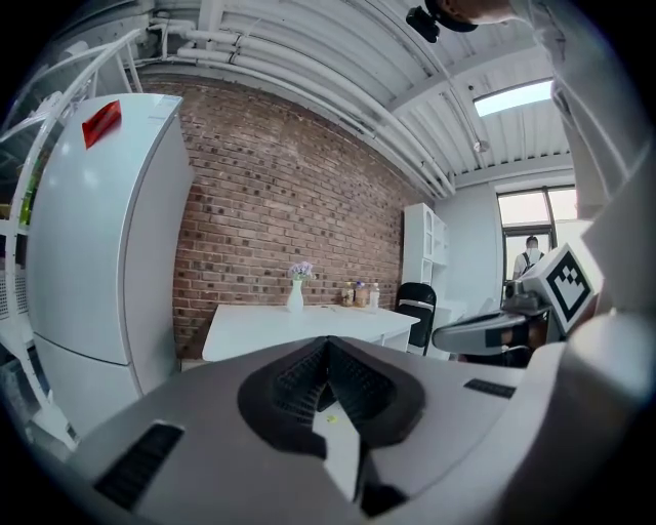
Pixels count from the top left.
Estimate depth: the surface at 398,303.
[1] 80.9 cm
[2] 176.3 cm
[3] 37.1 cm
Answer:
[2] 176.3 cm
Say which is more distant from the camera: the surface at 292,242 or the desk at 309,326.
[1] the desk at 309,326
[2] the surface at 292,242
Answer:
[2] the surface at 292,242
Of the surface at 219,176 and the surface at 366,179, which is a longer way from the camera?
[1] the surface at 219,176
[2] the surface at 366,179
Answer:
[2] the surface at 366,179
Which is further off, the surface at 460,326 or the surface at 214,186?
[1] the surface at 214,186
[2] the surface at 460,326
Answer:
[1] the surface at 214,186
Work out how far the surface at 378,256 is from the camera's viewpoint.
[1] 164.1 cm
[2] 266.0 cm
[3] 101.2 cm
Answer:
[1] 164.1 cm
